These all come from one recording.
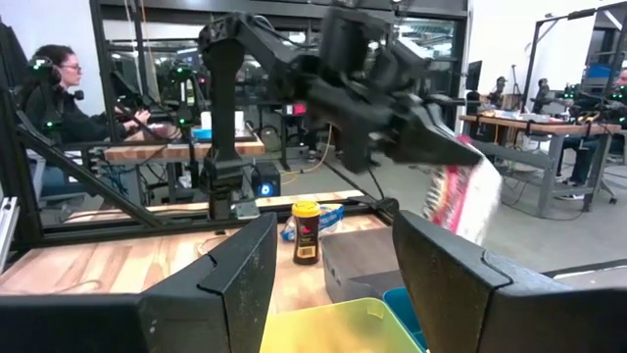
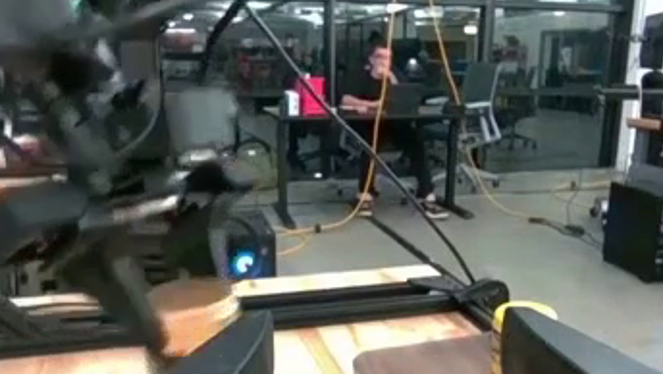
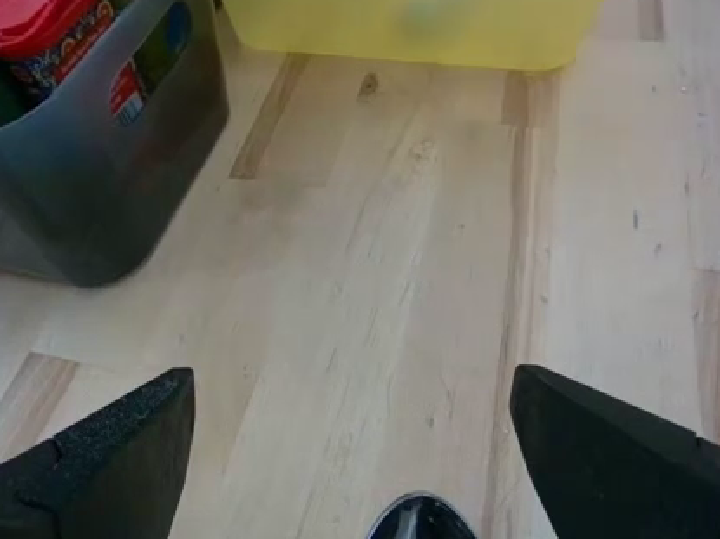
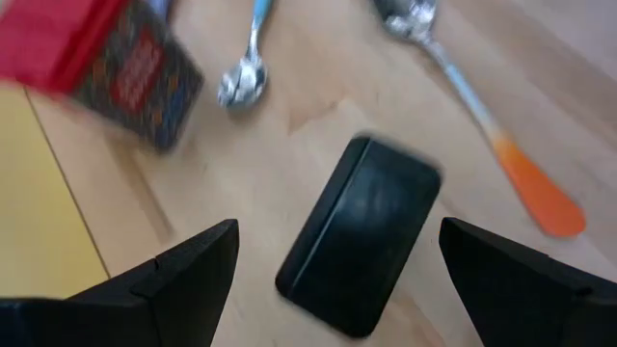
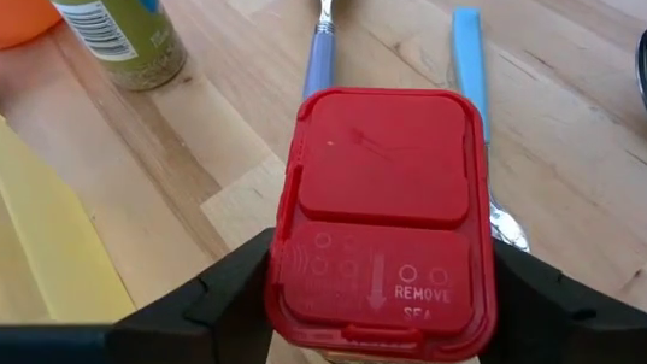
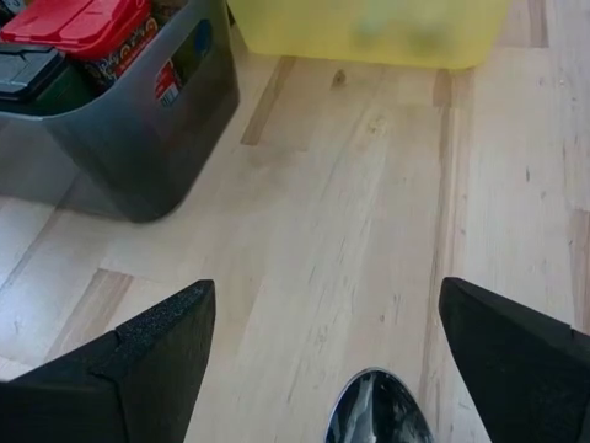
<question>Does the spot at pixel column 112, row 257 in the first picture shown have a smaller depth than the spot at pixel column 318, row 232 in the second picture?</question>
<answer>yes</answer>
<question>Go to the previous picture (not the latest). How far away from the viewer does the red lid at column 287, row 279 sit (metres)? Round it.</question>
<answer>0.08</answer>
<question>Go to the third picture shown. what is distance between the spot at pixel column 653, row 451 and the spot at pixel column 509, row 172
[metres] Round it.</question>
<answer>0.17</answer>
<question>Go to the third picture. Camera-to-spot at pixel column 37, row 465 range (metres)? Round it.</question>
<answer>0.06</answer>
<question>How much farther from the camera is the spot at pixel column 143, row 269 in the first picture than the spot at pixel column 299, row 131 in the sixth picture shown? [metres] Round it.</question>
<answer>0.32</answer>
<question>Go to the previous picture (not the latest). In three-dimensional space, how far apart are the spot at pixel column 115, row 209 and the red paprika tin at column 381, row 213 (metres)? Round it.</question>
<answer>0.15</answer>
